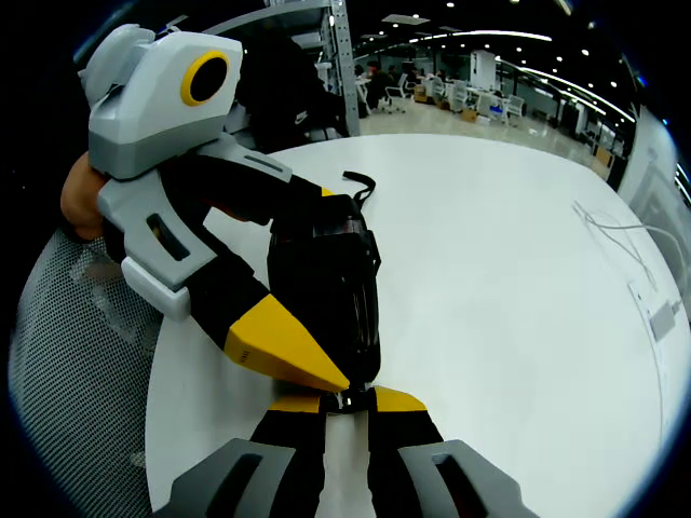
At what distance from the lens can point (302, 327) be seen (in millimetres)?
87

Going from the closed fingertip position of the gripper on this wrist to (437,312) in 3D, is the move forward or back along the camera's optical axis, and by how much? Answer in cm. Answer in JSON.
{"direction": "forward", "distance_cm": 2.9}

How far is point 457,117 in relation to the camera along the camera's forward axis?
9.256 ft

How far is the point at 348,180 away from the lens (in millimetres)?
294

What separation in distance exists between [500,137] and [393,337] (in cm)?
361.4

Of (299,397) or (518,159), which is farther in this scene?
(518,159)

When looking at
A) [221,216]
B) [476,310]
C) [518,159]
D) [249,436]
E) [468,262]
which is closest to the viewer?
[249,436]

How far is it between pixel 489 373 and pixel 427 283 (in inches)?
3.30

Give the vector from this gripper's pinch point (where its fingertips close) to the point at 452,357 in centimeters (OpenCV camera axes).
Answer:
(6.4, -0.7, 0.7)

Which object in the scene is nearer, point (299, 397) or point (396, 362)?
point (299, 397)

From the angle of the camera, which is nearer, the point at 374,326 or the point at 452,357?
the point at 374,326

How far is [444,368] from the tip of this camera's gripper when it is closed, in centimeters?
5.7

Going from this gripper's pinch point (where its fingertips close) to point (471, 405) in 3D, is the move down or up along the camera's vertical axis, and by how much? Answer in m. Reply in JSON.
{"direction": "down", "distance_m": 0.019}

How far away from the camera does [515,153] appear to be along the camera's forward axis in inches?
14.18

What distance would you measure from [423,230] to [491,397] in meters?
0.157

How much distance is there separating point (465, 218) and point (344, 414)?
213 mm

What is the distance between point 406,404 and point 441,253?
0.139 metres

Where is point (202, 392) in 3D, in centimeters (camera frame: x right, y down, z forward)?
(-11.0, 8.9, 12.9)

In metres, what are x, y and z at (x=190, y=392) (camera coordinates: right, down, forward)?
(-0.123, 0.091, 0.128)

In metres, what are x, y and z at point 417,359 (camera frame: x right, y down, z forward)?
(0.044, 0.055, 0.136)

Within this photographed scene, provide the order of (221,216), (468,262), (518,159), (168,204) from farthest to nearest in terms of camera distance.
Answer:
(518,159), (221,216), (468,262), (168,204)

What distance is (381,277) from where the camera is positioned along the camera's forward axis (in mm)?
180

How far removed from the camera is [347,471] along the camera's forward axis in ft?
0.316

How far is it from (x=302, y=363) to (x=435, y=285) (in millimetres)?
124

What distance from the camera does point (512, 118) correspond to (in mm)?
2586

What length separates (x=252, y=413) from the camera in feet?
0.400

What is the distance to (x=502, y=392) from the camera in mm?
109
